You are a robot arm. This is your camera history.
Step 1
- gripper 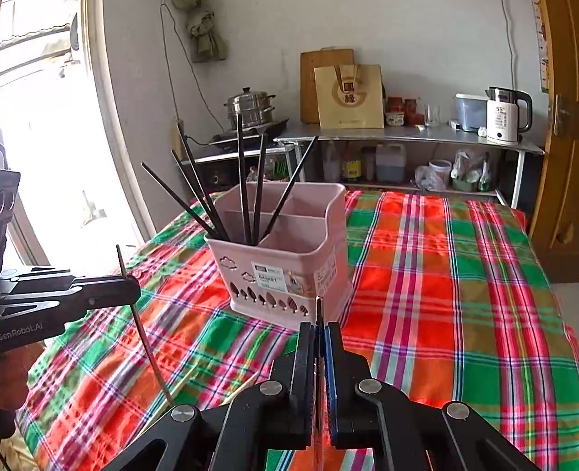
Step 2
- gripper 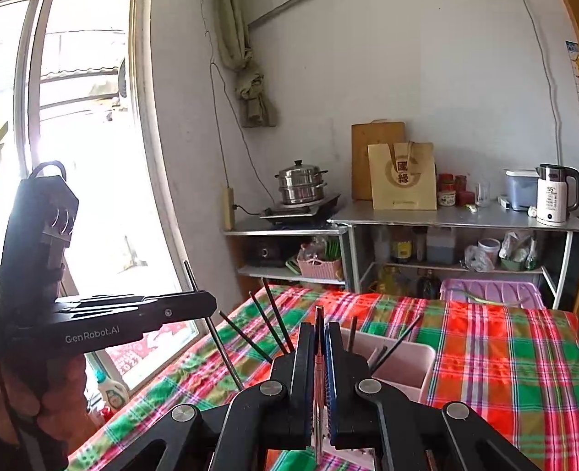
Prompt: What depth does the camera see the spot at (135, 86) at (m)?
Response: 1.16m.

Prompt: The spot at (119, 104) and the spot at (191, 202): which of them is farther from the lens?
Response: The spot at (119, 104).

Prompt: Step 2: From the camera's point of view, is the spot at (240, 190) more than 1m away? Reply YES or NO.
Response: YES.

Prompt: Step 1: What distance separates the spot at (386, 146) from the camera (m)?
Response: 1.38m.

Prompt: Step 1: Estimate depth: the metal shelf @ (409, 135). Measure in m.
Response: 1.05m.

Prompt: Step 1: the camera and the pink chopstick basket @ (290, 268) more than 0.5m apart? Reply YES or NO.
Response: NO.

